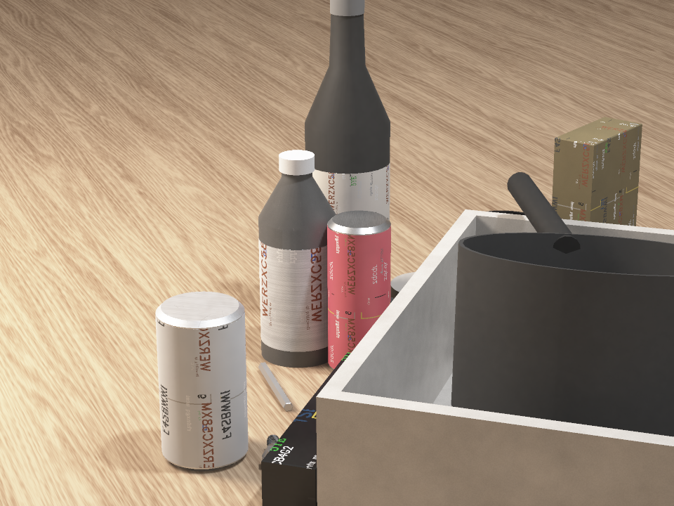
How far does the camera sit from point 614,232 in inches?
53.25

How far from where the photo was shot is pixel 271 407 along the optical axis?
4.286ft

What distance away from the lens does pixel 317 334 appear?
1.374 meters

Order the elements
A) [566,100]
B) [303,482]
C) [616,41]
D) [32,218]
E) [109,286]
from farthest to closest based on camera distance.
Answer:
[616,41]
[566,100]
[32,218]
[109,286]
[303,482]

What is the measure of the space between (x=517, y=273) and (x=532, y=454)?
11.7cm

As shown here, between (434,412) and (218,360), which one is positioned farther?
(218,360)

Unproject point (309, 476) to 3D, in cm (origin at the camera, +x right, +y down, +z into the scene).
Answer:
(-1.9, 15.7, 113.0)

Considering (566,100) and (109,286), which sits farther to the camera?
(566,100)

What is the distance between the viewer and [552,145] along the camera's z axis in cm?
200.9

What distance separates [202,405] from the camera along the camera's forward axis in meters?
1.181

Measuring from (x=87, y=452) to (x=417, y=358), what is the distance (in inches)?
10.39

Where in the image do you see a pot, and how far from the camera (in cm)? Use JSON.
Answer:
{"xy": [565, 324], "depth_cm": 102.7}

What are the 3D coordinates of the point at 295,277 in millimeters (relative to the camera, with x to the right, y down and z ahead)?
(-35, 21, 1352)

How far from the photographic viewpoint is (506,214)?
54.65 inches

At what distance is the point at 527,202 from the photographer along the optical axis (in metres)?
1.301

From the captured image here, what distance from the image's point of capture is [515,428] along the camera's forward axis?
1.007 metres

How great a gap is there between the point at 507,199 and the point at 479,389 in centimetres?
75.4

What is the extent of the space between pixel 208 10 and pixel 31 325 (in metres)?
1.420
